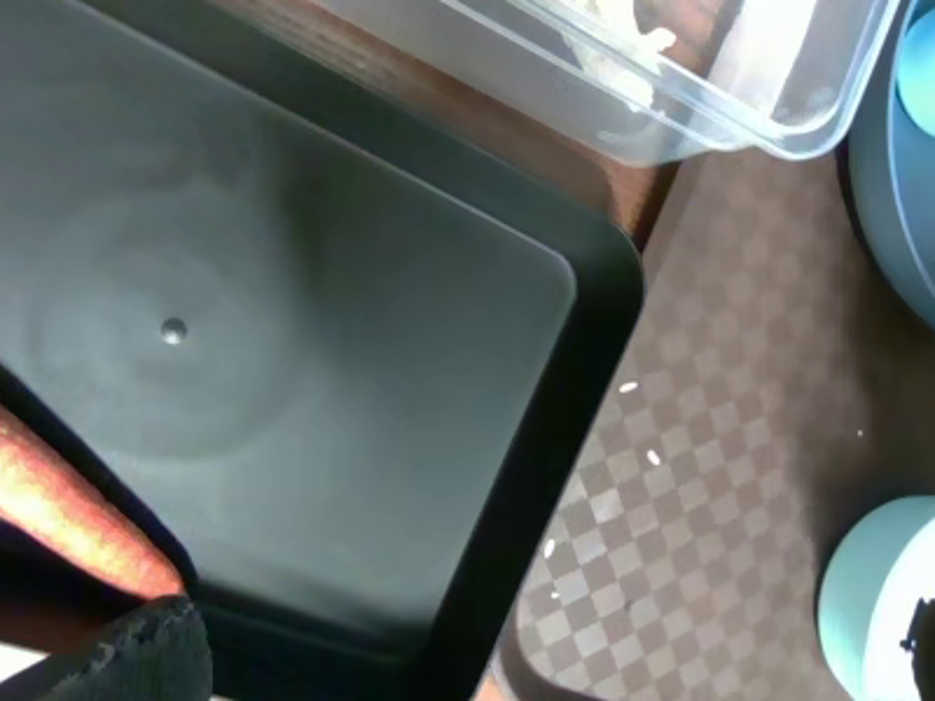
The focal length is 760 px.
1. Sideways, where's the black tray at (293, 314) compared to the fingertips? Reply in plain English.
I'd say 9.0 cm to the left.
2. What's the range from the camera to the black tray? Reply in plain English.
Looks like 26.2 cm.
